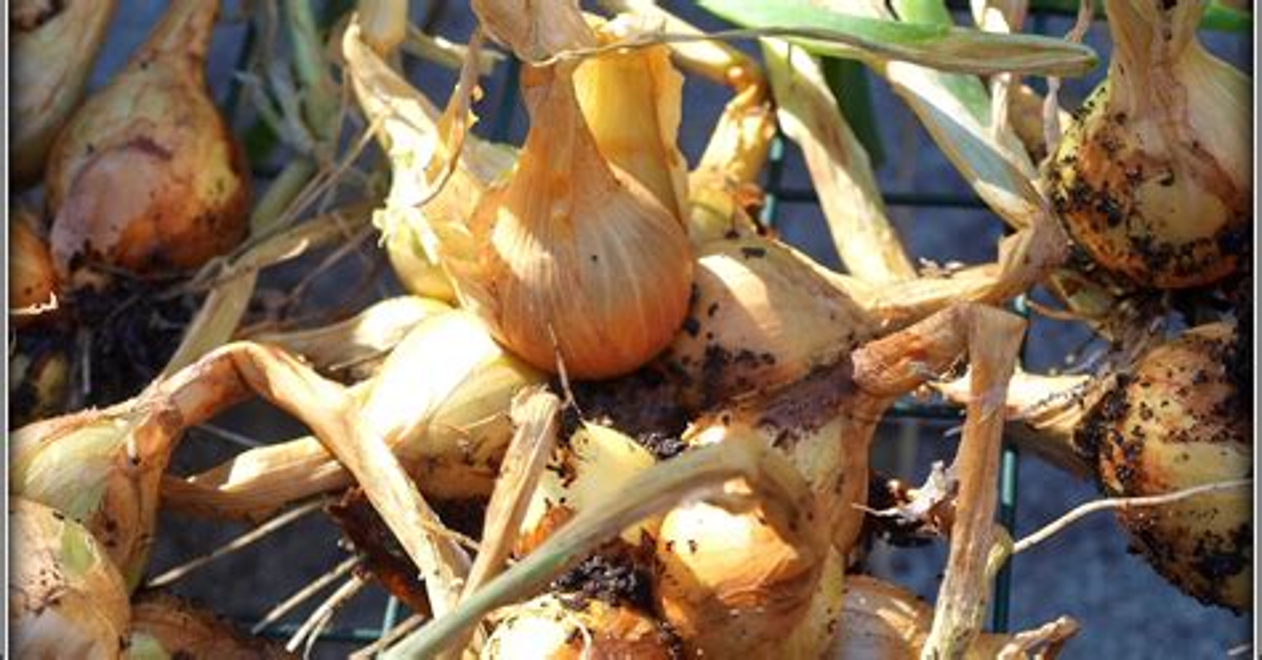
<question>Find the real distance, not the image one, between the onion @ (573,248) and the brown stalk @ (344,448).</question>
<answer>0.094 m.</answer>
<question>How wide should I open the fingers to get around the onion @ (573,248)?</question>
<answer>0.068 m.</answer>
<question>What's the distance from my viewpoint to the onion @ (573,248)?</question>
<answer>0.983 m.</answer>
